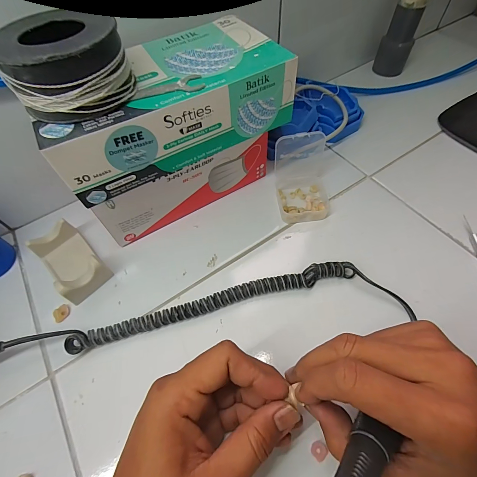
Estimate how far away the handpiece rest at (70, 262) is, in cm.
29.3
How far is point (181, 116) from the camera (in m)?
0.23
